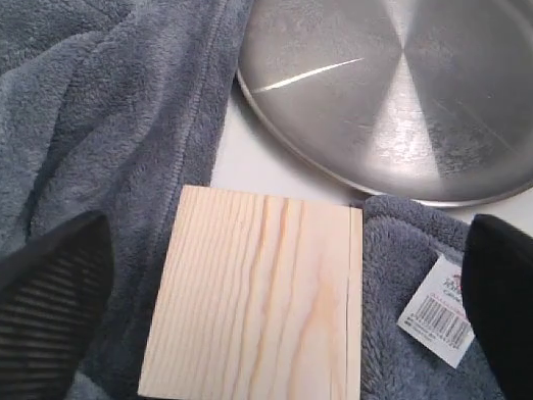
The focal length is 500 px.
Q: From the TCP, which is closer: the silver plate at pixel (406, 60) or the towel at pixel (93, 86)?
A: The towel.
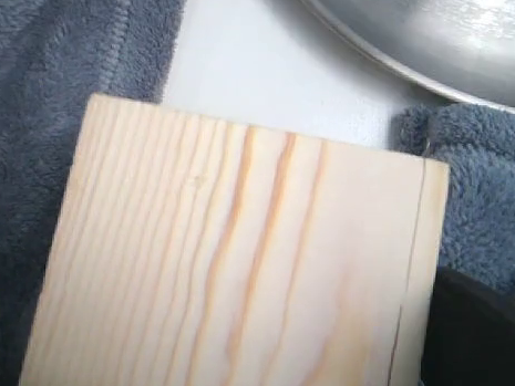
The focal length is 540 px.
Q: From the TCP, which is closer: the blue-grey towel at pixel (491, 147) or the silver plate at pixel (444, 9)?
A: The blue-grey towel.
